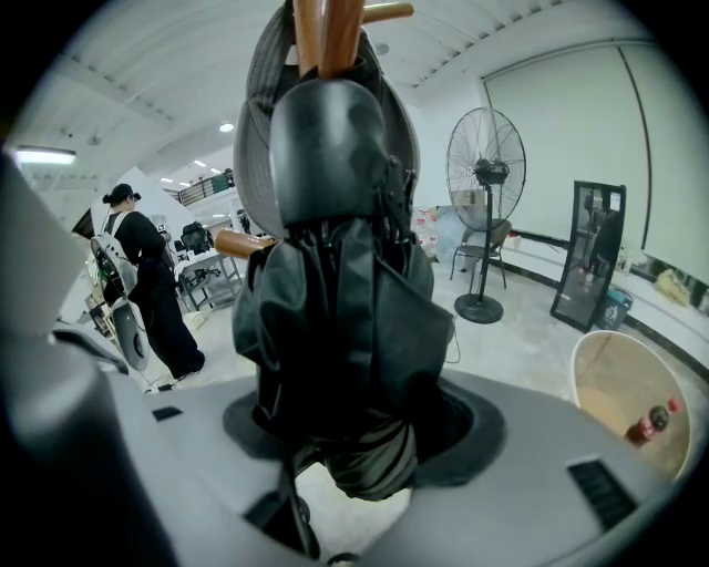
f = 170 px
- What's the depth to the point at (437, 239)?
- 7.2ft
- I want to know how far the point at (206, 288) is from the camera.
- 6.6ft
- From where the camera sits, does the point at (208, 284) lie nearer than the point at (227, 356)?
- no
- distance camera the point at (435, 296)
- 5.1ft
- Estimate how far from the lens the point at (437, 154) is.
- 7.2ft
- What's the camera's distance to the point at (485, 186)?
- 2.8ft
